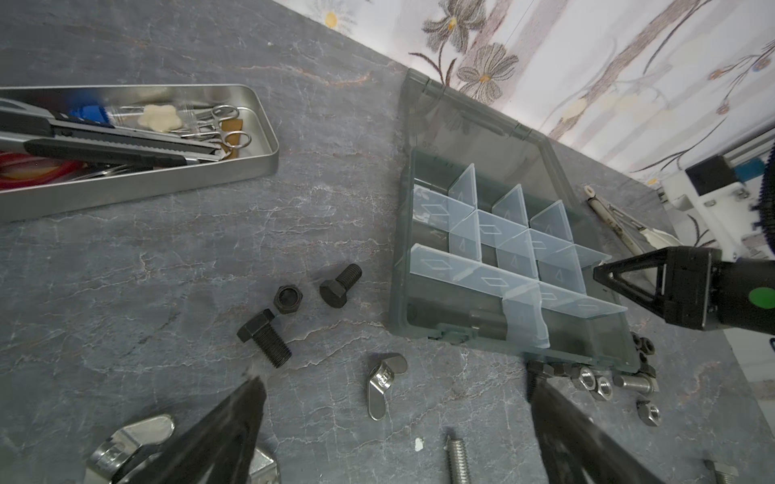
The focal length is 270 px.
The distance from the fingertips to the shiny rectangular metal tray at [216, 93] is 12.4 inches.
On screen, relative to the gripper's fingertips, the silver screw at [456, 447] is lower.
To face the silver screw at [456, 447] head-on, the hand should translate 2.1 inches right and 6.5 inches down.
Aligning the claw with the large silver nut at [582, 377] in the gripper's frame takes 8.7 inches right and 7.5 inches down.
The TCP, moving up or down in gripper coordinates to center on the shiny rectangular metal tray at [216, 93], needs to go 3.5 inches up.
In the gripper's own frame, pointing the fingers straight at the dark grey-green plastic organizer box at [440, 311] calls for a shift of 2.0 inches right and 4.2 inches down.
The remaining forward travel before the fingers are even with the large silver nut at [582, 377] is 6.0 inches.
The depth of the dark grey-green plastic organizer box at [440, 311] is 11.4 inches.
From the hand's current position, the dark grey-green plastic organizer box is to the right.
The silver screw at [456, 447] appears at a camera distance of 9.1 inches.
